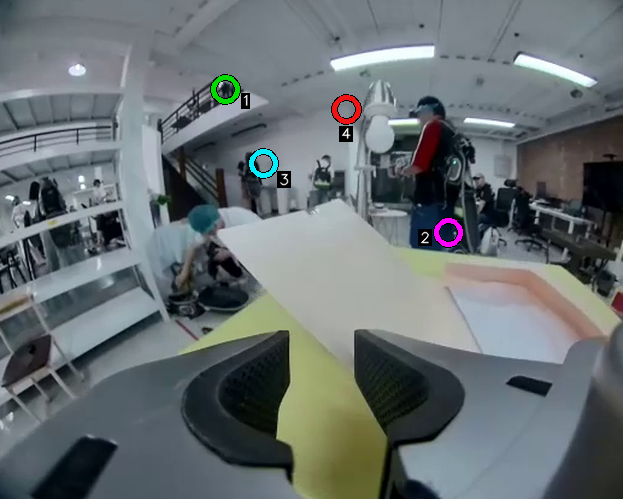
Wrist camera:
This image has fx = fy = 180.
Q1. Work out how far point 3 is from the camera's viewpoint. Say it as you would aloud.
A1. four hundred seventy-four centimetres

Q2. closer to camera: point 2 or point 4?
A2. point 2

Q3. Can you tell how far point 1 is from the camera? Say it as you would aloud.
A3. three hundred fifty-two centimetres

